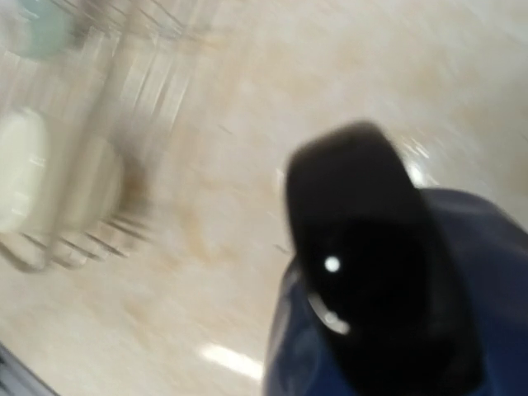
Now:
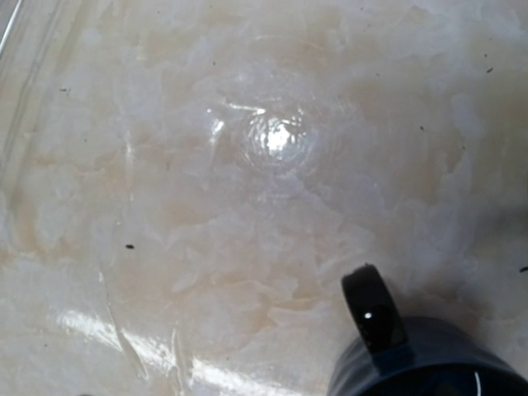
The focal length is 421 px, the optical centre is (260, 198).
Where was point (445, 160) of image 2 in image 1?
out of view
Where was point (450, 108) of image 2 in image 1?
out of view
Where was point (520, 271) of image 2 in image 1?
out of view
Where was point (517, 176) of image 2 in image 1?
out of view
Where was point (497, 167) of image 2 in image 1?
out of view
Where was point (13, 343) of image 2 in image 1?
[172, 333]
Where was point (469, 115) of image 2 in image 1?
out of view
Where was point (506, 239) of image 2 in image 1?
out of view
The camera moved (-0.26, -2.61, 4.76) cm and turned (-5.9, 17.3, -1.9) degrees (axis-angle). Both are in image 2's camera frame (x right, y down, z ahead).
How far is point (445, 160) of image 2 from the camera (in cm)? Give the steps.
In image 1: out of view, so can't triangulate
Depth ≈ 20.4 cm
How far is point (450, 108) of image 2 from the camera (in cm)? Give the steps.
In image 1: out of view, so can't triangulate
Depth ≈ 20.4 cm
